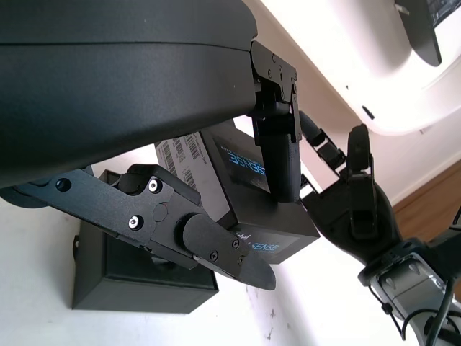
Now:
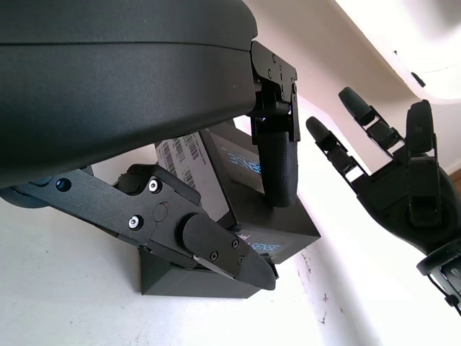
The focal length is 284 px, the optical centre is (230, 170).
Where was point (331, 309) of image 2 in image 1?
[278, 325]
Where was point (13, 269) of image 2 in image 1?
out of view
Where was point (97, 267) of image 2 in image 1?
[26, 279]
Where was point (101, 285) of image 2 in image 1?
[28, 298]
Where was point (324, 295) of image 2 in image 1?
[272, 311]
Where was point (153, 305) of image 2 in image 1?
[87, 320]
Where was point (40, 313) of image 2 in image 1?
out of view
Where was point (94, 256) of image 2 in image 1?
[23, 269]
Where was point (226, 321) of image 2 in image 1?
[166, 337]
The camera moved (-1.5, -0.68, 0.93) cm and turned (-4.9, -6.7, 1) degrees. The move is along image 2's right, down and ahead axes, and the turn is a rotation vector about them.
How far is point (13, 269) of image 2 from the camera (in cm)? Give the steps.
Same point in image 1: out of view, so can't triangulate
Estimated depth ≈ 12.6 cm
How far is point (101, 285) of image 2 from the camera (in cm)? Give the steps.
Same point in image 1: (28, 298)
Lens distortion: small
Corrected for the turn = (28, 298) rotated by (4.9, 6.7, -1) degrees = (82, 265)
Parallax in y = 265 - 285 = -20 px
Pixels from centre = 265 - 170 = 95 px
Depth = (focal length · move down - pixels from centre · move ahead) / parallax = (284 · (-0.68) - 95 · 0.93) / (-20) = (-193.12 - 88.35) / (-20) = -281.47 / (-20) = 14.1 cm
